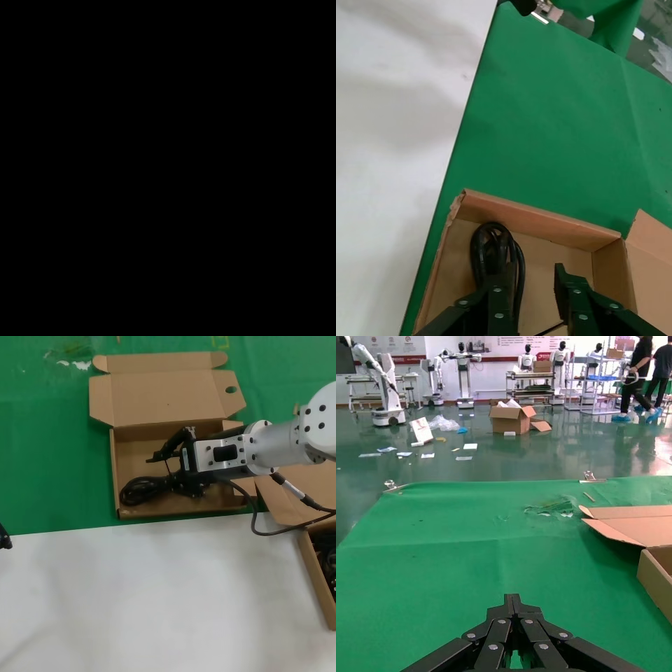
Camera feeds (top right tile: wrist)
Operator: How far is the surface at (408, 297) to the surface at (564, 199)?
Robot: 20.7 cm
Operator: What's the extra depth of the surface at (657, 72) beyond the surface at (653, 144)?
Robot: 178.9 cm
Operator: Q: distance between the surface at (539, 17) and the surface at (382, 103)?
Robot: 41.1 cm
